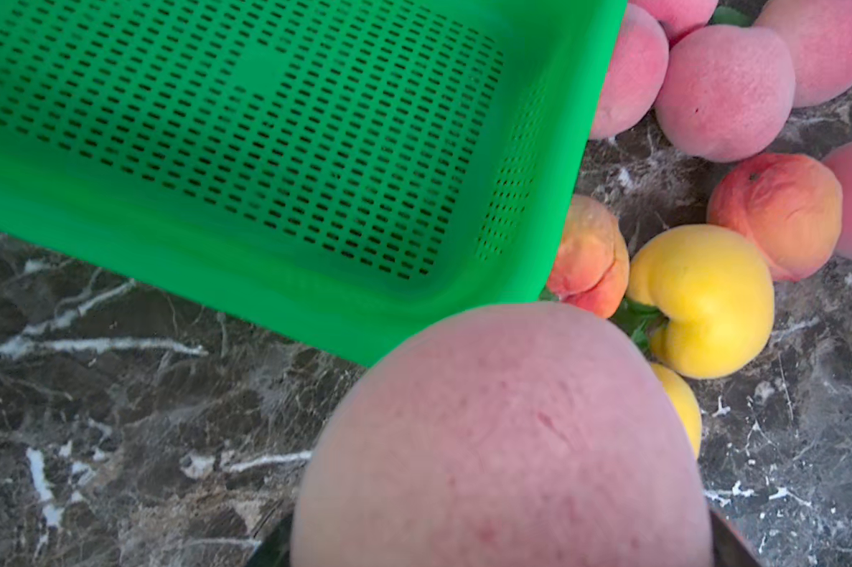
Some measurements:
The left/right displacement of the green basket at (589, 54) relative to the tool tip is 1.8 in to the right.
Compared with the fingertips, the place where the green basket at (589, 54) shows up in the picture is higher.
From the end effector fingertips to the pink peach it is 1.4 in.
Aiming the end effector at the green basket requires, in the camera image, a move up.
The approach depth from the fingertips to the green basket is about 7.5 in.
